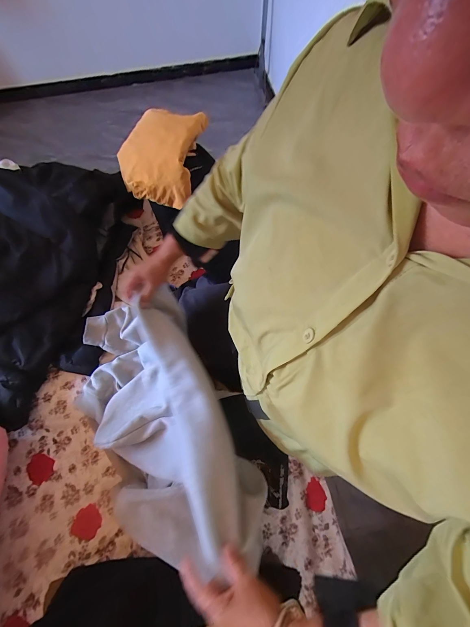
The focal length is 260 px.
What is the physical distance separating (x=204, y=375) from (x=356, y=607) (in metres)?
0.37

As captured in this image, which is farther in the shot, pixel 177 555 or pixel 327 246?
pixel 177 555

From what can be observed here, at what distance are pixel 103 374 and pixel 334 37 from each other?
82.9cm

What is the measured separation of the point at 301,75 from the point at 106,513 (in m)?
0.93

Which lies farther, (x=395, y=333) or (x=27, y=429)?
(x=27, y=429)

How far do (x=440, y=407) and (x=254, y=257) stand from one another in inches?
7.88

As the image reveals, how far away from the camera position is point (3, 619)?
0.59m

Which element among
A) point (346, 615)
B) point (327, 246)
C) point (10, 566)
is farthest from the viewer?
point (10, 566)

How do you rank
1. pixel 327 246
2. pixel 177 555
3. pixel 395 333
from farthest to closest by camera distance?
pixel 177 555 → pixel 327 246 → pixel 395 333

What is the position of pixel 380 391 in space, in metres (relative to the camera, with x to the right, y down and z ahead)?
(0.099, 0.053, 0.176)

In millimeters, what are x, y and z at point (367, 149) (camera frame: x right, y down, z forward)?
(84, -104, 165)

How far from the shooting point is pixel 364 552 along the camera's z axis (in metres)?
1.05

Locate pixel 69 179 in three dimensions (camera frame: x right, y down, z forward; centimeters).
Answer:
(-55.4, -44.7, 87.2)

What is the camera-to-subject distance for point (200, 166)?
33.97 inches

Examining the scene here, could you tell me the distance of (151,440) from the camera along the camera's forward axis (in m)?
0.59

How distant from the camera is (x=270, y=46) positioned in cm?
180.4

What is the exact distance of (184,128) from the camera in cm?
81.3

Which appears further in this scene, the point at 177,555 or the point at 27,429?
the point at 27,429

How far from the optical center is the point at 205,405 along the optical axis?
0.50 metres

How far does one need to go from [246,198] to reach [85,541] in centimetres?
86.7

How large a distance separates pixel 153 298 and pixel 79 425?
49.2 cm

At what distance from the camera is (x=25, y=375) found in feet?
2.51

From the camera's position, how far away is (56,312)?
814mm
